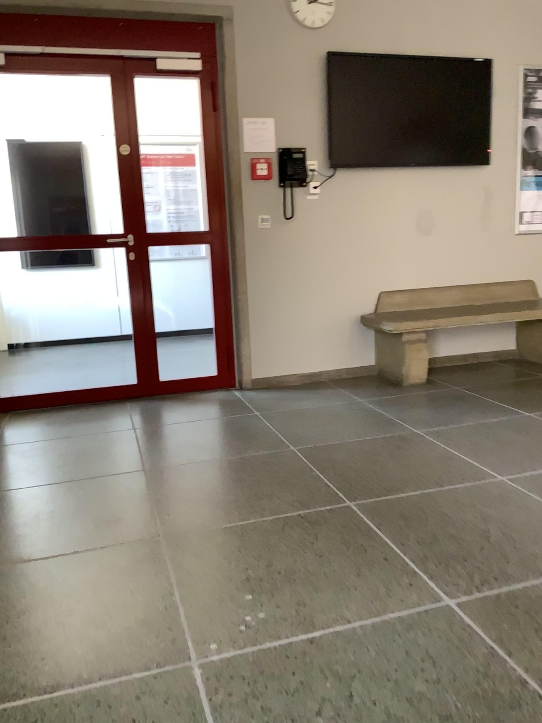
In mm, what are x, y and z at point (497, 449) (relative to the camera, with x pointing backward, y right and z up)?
(-2832, 1069, -450)

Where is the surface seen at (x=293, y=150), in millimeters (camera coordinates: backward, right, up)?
(-4090, 162, 1386)

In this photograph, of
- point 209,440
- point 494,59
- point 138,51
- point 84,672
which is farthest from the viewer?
point 494,59

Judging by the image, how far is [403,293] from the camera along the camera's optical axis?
14.7 ft

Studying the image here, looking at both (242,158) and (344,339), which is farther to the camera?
(344,339)

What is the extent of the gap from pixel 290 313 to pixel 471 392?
1.33 meters

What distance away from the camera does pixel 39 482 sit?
2.65 m

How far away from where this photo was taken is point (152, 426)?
11.2ft

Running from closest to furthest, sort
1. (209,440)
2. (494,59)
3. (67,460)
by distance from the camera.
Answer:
(67,460), (209,440), (494,59)

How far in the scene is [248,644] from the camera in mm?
1536

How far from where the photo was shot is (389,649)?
1493 mm

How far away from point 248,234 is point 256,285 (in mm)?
351

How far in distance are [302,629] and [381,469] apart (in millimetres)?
1162

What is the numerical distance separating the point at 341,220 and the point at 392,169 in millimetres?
519

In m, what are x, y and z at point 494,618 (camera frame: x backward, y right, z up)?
(-1.59, 0.59, -0.70)

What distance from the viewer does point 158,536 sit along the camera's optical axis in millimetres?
2109

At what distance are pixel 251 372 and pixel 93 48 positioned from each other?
228 centimetres

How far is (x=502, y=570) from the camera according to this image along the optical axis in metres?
1.81

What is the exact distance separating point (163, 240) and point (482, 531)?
9.44 feet

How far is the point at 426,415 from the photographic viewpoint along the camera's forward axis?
3414 millimetres

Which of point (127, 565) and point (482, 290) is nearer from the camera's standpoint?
point (127, 565)

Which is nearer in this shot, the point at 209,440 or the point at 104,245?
the point at 209,440

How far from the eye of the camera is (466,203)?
4.52 metres
